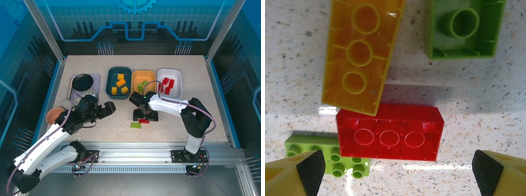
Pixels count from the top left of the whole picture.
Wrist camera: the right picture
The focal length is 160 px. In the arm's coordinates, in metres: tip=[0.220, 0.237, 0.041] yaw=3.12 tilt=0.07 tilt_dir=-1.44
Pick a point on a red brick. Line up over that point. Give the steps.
Red brick: pixel (389, 136)
Going straight down, the gripper lands at: (398, 146)
Error right in the image ≈ -0.005 m
Error up in the image ≈ 0.008 m
Image right, in the arm's axes = (cos(yaw), sin(yaw)) = (cos(3.12), sin(3.12)) = (-1.000, 0.022)
Image up, in the arm's axes = (-sin(yaw), cos(yaw)) = (-0.022, -1.000)
Move = error right × image right + error up × image up = -0.005 × (-1.000, 0.022) + 0.008 × (-0.022, -1.000) = (0.005, -0.008) m
Goal = tip + move = (0.220, 0.237) + (0.005, -0.008) = (0.225, 0.229) m
Length of the move = √(0.005² + (-0.008)²) = 0.009 m
Lined up before moving (within 0.02 m)? 0.009 < 0.02, so yes
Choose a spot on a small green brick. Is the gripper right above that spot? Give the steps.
Small green brick: pixel (465, 28)
Going straight down, the gripper lands at: (398, 146)
Error right in the image ≈ 0.035 m
Error up in the image ≈ 0.070 m
Image right, in the arm's axes = (cos(yaw), sin(yaw)) = (cos(3.12), sin(3.12)) = (-1.000, 0.022)
Image up, in the arm's axes = (-sin(yaw), cos(yaw)) = (-0.022, -1.000)
Move = error right × image right + error up × image up = 0.035 × (-1.000, 0.022) + 0.070 × (-0.022, -1.000) = (-0.037, -0.069) m
Goal = tip + move = (0.220, 0.237) + (-0.037, -0.069) = (0.183, 0.168) m
Length of the move = √((-0.037)² + (-0.069)²) = 0.078 m
Lined up (within 0.02 m)? 0.078 ≥ 0.02, so no
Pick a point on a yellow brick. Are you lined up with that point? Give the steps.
Yellow brick: pixel (361, 53)
Going straight down, the gripper lands at: (398, 146)
Error right in the image ≈ -0.019 m
Error up in the image ≈ 0.059 m
Image right, in the arm's axes = (cos(yaw), sin(yaw)) = (cos(3.12), sin(3.12)) = (-1.000, 0.022)
Image up, in the arm's axes = (-sin(yaw), cos(yaw)) = (-0.022, -1.000)
Move = error right × image right + error up × image up = -0.019 × (-1.000, 0.022) + 0.059 × (-0.022, -1.000) = (0.018, -0.059) m
Goal = tip + move = (0.220, 0.237) + (0.018, -0.059) = (0.238, 0.178) m
Length of the move = √(0.018² + (-0.059)²) = 0.062 m
Lined up (within 0.02 m)? 0.062 ≥ 0.02, so no
